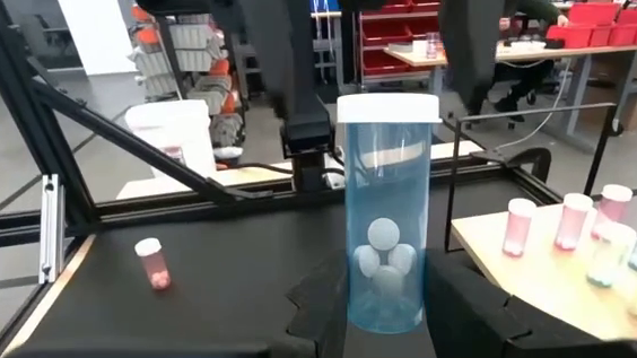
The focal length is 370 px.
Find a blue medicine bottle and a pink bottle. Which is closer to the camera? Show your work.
Blue medicine bottle: pixel (385, 199), depth: about 9.6 cm
Pink bottle: pixel (151, 264), depth: about 43.6 cm
Depths: 9.6 < 43.6
Answer: blue medicine bottle
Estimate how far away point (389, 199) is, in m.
0.10
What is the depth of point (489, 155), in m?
0.70
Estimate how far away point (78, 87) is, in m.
4.43
